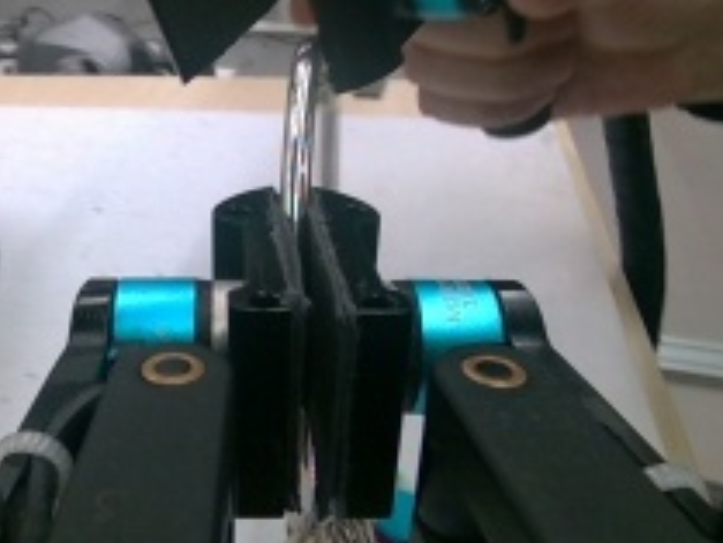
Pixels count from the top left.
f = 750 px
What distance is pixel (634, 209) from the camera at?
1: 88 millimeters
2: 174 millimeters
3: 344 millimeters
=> 3
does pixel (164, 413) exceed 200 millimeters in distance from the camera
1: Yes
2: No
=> 2
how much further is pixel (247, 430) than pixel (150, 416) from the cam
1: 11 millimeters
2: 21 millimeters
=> 2
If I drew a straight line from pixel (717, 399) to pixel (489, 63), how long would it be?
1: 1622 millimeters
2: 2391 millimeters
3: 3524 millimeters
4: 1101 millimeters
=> 4
